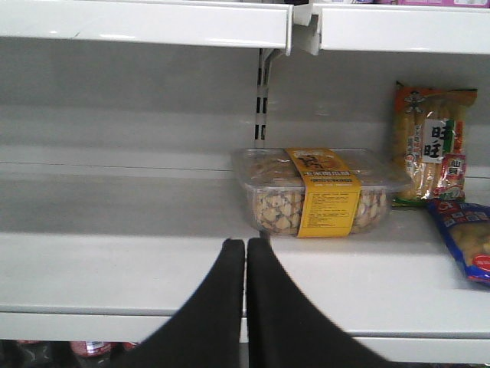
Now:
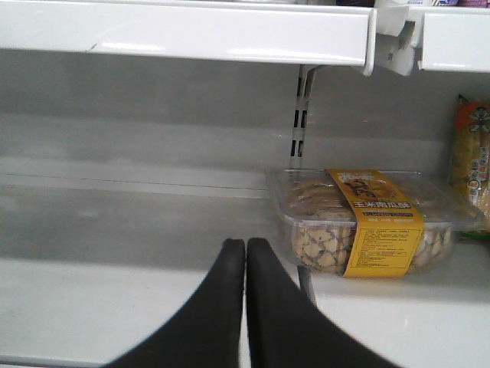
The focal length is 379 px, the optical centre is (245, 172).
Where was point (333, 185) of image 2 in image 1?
[289, 160]
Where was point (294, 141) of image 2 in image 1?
[257, 125]
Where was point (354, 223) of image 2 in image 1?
[303, 188]
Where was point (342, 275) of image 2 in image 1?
[297, 236]
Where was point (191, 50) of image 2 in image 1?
[155, 37]
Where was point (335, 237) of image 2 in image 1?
[289, 202]
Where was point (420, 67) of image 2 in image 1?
[321, 47]
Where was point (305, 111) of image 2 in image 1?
[265, 98]
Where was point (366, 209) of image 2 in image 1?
[313, 177]
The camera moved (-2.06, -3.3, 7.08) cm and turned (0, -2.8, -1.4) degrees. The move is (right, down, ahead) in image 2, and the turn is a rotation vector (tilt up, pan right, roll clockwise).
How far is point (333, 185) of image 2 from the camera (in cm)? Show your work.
Same point in image 1: (289, 160)
Lens distortion: small
With the camera's turn undone = (289, 160) rotated by (0, 2.8, 1.4) degrees = (308, 161)
Parallax in x = 308 - 333 = -25 px
Pixels from centre = 308 - 245 = 63 px
Depth = (focal length * move right - pixels from centre * move ahead) / parallax = (379 * (-2.06) - 63 * 7.08) / (-25) = (-780.74 - 446.04) / (-25) = -1226.78 / (-25) = 49.1 cm
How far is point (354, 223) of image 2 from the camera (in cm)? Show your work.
Same point in image 1: (303, 188)
Lens distortion: small
With the camera's turn undone = (303, 188) rotated by (0, 2.8, 1.4) degrees = (322, 190)
Parallax in y = 190 - 223 = -33 px
Pixels from centre = 190 - 172 = 18 px
Depth = (focal length * move down - pixels from centre * move ahead) / parallax = (379 * (-3.3) - 18 * 7.08) / (-33) = (-1250.7 - 127.44) / (-33) = -1378.14 / (-33) = 41.8 cm
